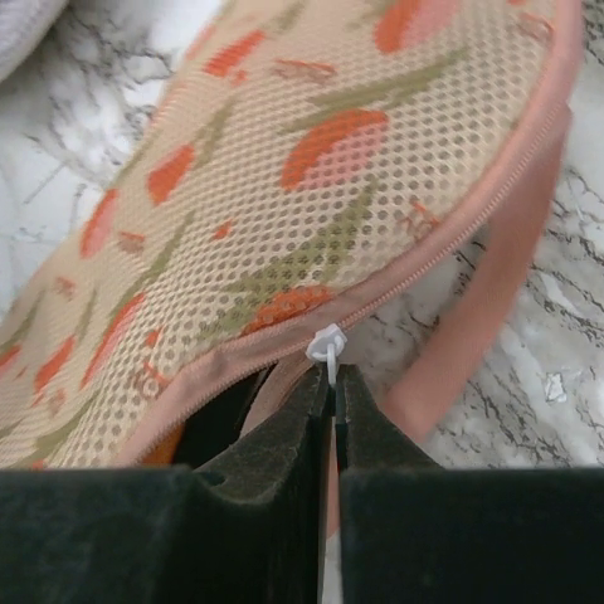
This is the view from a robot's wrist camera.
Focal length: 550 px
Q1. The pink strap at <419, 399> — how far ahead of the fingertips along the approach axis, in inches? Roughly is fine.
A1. approx. 1 in

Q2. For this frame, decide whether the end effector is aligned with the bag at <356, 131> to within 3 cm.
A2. no

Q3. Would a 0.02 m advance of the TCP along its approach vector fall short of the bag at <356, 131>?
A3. yes

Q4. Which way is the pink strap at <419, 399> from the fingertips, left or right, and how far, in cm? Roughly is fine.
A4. 3 cm right

